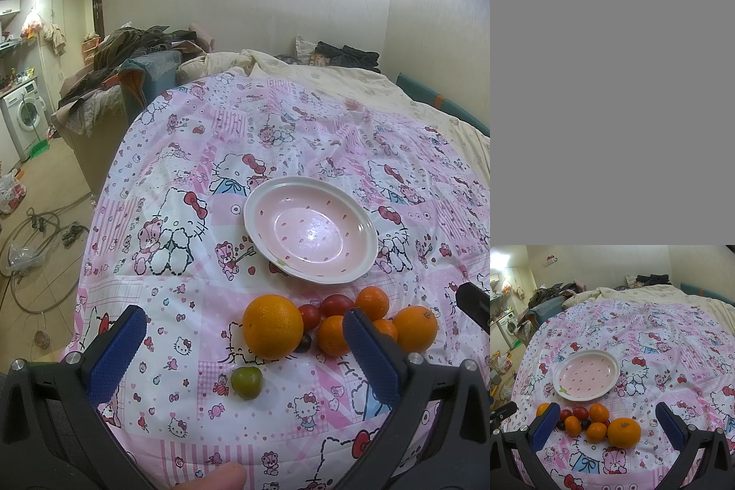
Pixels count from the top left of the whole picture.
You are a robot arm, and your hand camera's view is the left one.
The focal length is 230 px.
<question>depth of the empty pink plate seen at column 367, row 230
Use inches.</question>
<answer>13 in</answer>
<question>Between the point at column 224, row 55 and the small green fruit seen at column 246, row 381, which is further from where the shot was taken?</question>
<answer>the point at column 224, row 55</answer>
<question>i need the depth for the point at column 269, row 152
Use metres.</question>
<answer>0.45 m</answer>
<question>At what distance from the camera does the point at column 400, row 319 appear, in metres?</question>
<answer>0.22 m</answer>
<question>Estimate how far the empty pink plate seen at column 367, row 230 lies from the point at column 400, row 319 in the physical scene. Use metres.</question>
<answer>0.15 m</answer>
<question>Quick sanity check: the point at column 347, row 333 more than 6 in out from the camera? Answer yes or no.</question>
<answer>no</answer>
